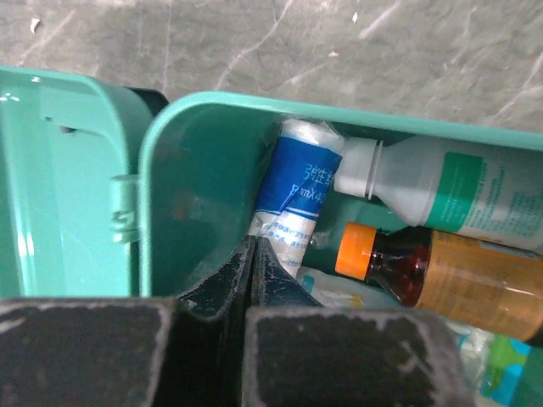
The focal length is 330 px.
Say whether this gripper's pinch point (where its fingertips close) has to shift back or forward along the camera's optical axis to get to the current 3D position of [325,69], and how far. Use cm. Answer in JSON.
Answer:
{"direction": "forward", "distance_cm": 3.7}

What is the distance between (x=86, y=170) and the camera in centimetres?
15.8

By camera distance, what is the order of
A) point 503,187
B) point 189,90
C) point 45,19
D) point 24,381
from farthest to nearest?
point 45,19 > point 189,90 > point 503,187 > point 24,381

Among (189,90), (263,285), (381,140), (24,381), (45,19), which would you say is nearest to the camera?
(24,381)

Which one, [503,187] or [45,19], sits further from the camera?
[45,19]

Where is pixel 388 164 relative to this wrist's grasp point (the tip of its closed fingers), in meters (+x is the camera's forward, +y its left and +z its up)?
(0.001, -0.052, 0.037)

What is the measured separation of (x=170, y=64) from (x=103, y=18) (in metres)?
0.06

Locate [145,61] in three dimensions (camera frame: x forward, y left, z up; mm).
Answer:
(225, 85, 99)

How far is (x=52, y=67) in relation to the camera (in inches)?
9.99

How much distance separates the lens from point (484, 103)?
165mm

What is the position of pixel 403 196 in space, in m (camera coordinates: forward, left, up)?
(0.149, -0.060, 0.004)

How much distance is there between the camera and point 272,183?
0.510 ft

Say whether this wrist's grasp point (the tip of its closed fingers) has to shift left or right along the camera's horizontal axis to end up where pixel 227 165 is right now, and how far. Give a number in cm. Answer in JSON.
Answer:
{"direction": "left", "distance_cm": 1.8}

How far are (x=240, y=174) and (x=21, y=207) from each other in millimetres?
141

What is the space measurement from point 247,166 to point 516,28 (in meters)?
0.14

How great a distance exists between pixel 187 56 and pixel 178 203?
0.14 meters

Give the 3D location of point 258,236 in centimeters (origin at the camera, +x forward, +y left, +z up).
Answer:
(16.1, 0.6, -1.5)

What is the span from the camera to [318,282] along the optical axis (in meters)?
0.19

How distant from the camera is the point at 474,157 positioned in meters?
0.14

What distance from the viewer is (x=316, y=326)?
3.2cm

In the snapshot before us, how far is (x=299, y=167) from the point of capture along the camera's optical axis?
0.15 m

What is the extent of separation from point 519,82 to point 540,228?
7.5 centimetres

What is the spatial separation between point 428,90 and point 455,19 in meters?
0.03

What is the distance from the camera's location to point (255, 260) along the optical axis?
0.12m

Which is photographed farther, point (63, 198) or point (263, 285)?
point (63, 198)

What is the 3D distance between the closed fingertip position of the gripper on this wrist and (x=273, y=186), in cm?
2.8

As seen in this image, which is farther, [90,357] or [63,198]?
[63,198]
